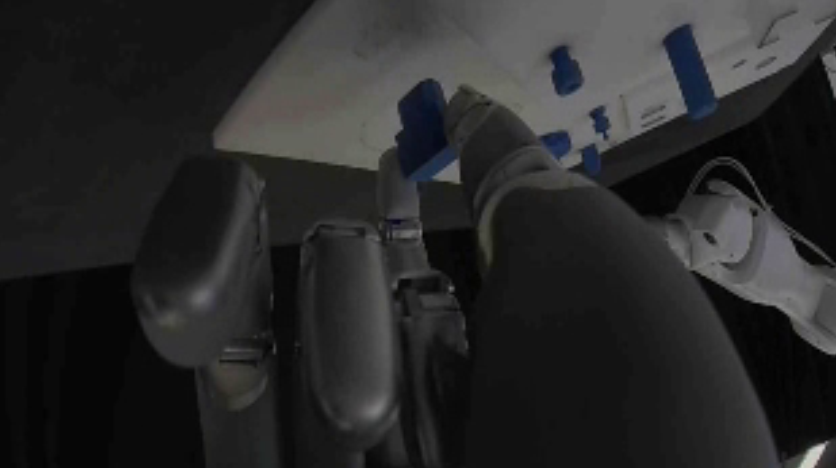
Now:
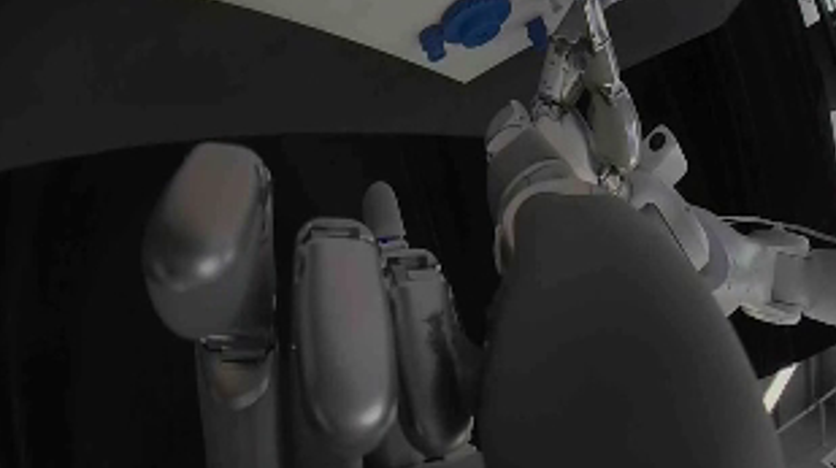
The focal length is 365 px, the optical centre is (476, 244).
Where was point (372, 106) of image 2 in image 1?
[432, 217]
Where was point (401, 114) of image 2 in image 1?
[457, 220]
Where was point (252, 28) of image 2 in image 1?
[342, 175]
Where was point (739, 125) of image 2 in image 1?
[773, 202]
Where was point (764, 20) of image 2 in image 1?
[796, 95]
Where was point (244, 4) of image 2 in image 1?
[340, 163]
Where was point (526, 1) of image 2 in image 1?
[584, 136]
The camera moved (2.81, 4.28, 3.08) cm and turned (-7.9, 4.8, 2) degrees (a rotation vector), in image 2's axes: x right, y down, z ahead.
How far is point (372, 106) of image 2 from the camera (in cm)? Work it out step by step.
Same point in image 1: (432, 217)
Lens distortion: too large to triangulate
Estimated depth ≈ 39.6 cm
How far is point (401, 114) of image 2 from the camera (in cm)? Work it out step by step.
Same point in image 1: (457, 220)
Lens distortion: too large to triangulate
Estimated depth ≈ 46.4 cm
